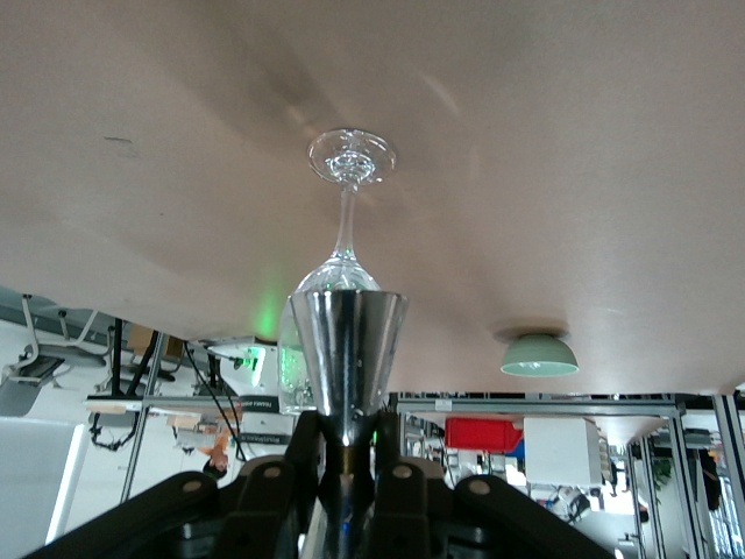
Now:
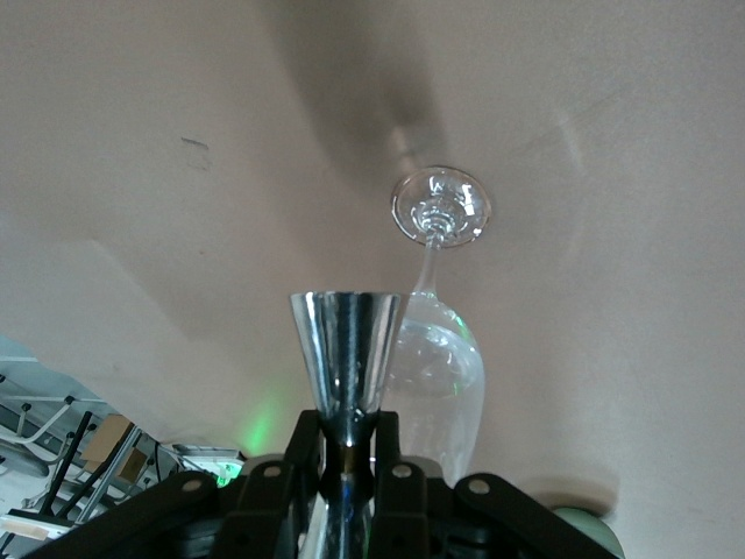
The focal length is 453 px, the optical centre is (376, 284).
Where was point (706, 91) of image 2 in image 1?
[548, 47]
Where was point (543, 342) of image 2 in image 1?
[472, 236]
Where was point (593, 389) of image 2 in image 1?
[524, 260]
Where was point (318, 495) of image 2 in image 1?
moved
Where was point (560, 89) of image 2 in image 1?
[421, 60]
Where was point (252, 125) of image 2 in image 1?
[161, 120]
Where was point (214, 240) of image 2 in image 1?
[168, 204]
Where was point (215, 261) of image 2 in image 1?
[176, 218]
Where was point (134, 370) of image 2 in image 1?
[142, 299]
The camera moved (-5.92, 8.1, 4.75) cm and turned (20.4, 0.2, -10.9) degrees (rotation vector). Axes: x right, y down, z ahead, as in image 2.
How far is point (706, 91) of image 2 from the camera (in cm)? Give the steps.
In image 1: (548, 47)
Lens distortion: small
Without the rotation = (548, 47) rotated by (-20.4, -0.2, 10.9) degrees = (553, 258)
Shift in y = 258 − 91 = 167 px
Pixels from centre = 258 − 284 = -26 px
Depth = (focal length × move down − pixels from centre × move ahead) / shift = (453 × 8.1 − (-26) × 4.75) / 167 = (3669.3 − (-123.5)) / 167 = 3792.8 / 167 = 22.7 cm
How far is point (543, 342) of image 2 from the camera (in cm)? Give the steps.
In image 1: (472, 236)
Lens distortion: small
Without the rotation = (472, 236) rotated by (-20.4, -0.2, 10.9) degrees = (465, 419)
Shift in x = 465 − 543 = -78 px
Pixels from centre = 465 − 376 = 89 px
Depth = (focal length × move right − pixels from centre × move ahead) / shift = (453 × (-5.92) − 89 × 4.75) / (-78) = (-2681.76 − 422.75) / (-78) = -3104.51 / (-78) = 39.8 cm
